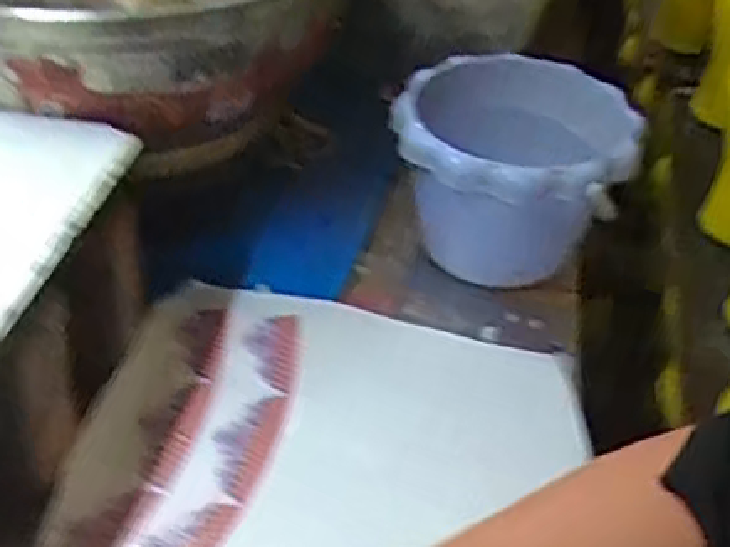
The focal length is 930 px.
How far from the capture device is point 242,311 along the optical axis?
0.60m

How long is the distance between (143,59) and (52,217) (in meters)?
0.12

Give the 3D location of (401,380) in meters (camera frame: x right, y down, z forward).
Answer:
(0.022, 0.065, 0.570)

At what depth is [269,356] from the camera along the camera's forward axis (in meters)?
0.57

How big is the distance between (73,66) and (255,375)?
0.680 feet

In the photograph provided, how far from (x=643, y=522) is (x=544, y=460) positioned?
0.22m

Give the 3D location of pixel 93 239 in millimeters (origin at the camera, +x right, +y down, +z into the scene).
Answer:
(-140, -18, 475)

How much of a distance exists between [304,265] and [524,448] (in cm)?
20.7

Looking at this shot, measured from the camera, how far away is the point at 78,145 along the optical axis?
0.49 meters

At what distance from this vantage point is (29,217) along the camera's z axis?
0.45m

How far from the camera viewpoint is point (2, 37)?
0.49m

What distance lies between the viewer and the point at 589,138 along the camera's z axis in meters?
0.66

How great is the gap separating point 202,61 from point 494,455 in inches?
11.06

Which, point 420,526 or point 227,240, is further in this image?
point 227,240

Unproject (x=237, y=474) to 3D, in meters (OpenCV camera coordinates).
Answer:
(-0.070, 0.110, 0.508)

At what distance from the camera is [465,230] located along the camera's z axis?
603 mm

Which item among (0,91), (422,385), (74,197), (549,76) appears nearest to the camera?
(74,197)

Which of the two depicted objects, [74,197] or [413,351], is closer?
[74,197]

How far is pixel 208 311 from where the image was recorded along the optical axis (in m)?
0.61

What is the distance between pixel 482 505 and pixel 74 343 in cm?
24.4

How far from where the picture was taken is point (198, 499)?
0.49 m

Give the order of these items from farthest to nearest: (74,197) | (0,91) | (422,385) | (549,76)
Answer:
(549,76), (422,385), (0,91), (74,197)
